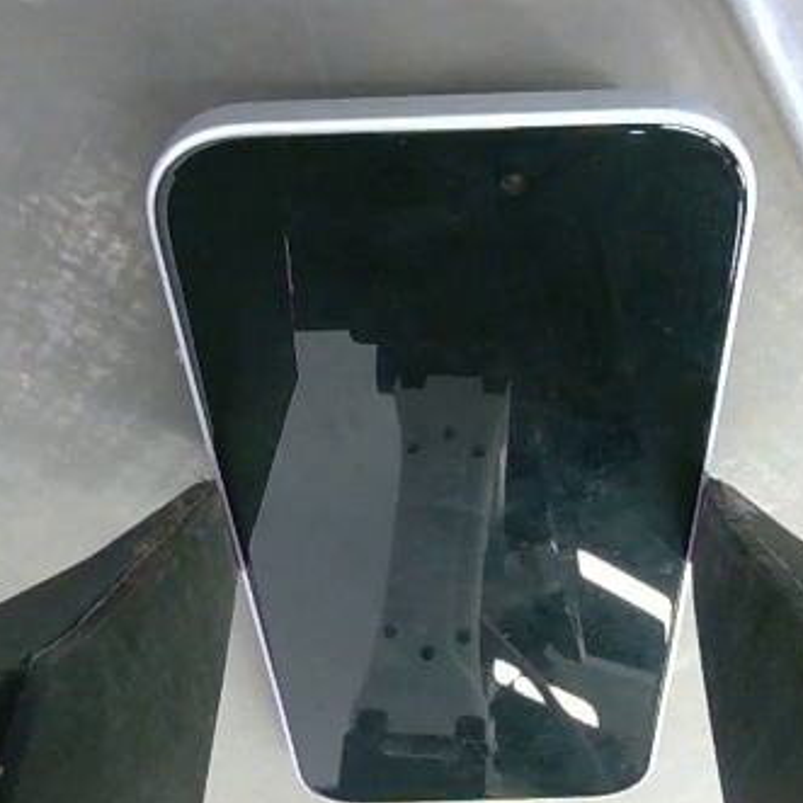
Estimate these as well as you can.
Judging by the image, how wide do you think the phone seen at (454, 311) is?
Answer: about 7.1 cm
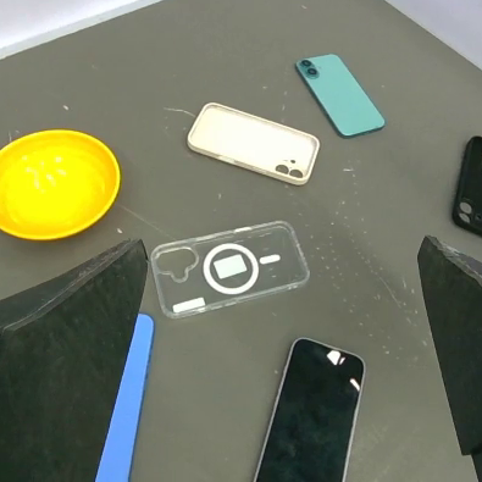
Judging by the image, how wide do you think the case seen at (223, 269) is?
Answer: about 7.7 cm
